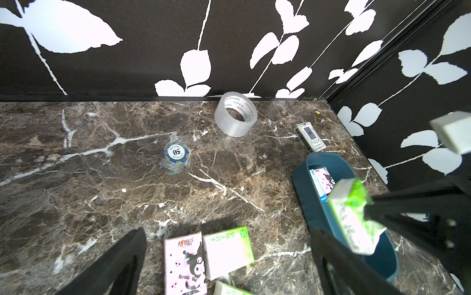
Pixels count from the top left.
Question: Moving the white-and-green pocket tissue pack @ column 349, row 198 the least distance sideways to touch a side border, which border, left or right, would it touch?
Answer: Right.

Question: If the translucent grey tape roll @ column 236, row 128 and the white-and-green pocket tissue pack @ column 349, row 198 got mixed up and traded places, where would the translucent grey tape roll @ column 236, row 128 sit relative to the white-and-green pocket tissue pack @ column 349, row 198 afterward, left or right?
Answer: Right.

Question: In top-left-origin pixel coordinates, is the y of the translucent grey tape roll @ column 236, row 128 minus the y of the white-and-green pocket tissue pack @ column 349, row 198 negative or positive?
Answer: Negative.

